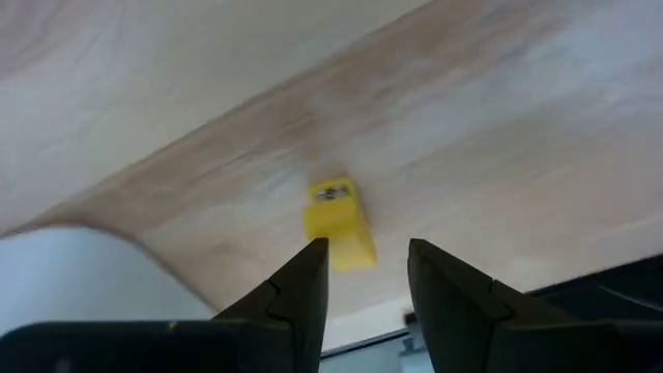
Follow the gripper's pointing line: does it get within 0.95 in of the small yellow stapler at (339, 221)? Write 1 for yes and 0 for no.
1
